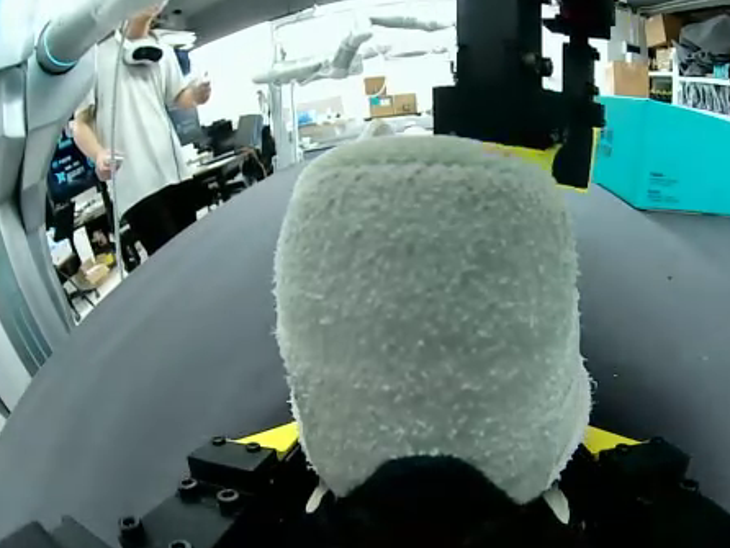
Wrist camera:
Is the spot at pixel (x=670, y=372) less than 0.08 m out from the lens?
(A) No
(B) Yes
(A)

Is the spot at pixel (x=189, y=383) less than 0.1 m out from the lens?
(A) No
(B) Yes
(A)

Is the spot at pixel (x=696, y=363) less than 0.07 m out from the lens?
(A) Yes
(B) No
(B)

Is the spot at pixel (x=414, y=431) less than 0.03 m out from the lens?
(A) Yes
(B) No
(B)

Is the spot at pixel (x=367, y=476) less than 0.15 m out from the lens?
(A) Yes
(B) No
(A)

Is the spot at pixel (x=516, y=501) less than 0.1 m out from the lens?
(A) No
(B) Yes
(B)

